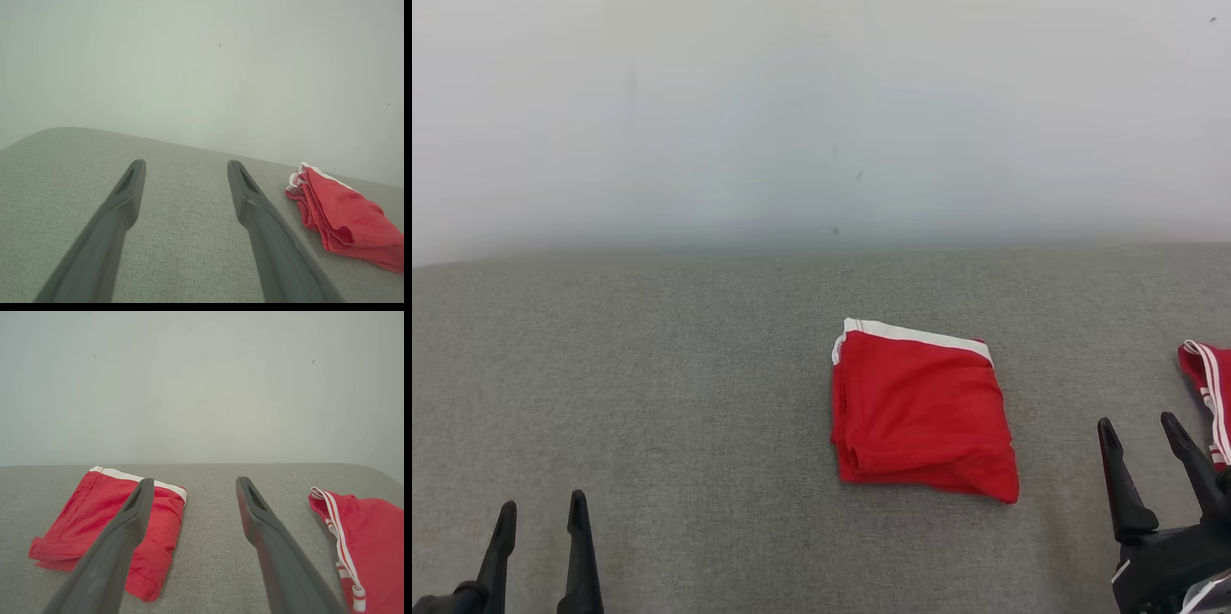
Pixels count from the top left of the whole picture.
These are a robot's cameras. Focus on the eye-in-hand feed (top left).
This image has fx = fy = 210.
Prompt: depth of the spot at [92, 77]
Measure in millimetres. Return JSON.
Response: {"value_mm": 580}

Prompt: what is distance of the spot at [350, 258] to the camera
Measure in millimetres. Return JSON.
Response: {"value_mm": 284}

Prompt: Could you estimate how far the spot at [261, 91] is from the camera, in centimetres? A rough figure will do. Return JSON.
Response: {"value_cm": 63}

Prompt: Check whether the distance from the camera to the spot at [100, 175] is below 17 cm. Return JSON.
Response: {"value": false}

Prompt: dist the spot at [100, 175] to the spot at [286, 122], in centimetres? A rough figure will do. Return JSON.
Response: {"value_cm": 58}

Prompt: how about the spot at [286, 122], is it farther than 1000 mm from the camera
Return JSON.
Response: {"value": false}

